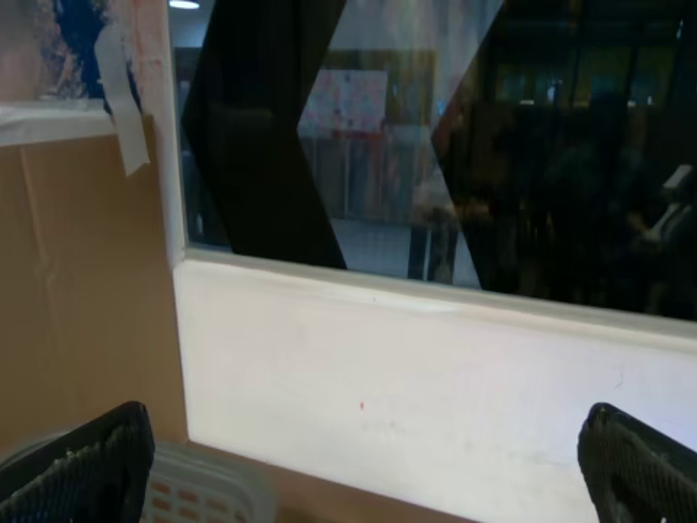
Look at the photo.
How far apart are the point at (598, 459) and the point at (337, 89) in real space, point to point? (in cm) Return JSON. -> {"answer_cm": 67.1}
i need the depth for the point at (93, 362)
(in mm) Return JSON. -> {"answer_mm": 676}
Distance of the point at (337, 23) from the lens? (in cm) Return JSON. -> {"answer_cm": 66.2}
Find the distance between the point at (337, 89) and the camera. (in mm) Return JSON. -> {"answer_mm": 690}
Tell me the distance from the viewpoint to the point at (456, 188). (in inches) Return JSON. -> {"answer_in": 26.5}
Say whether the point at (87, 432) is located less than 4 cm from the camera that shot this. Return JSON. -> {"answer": false}
